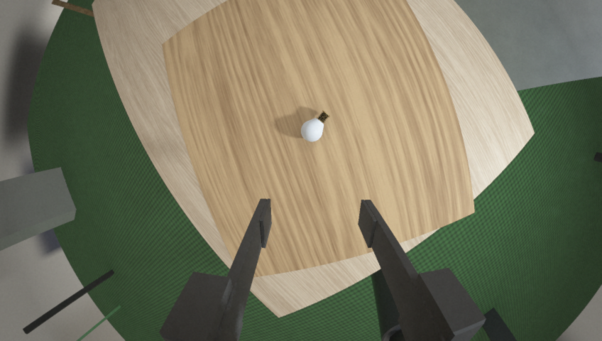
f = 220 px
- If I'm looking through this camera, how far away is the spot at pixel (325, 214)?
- about 27.7 centimeters
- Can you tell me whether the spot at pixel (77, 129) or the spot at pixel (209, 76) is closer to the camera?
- the spot at pixel (209, 76)
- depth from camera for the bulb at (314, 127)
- about 23.8 centimeters
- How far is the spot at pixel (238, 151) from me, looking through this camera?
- about 28.3 centimeters
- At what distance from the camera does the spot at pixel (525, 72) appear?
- about 28.4 centimeters
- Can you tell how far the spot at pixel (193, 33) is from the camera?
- about 26.5 centimeters
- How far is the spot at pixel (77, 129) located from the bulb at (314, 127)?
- about 250.7 centimeters
